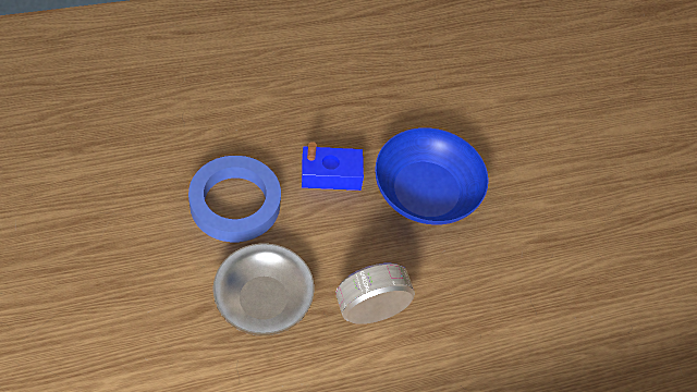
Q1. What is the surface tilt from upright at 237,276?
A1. around 63°

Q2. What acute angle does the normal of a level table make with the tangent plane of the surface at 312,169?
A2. around 88°

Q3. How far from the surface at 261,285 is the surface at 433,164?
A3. around 285 mm

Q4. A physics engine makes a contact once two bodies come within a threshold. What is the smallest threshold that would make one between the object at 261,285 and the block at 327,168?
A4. around 105 mm

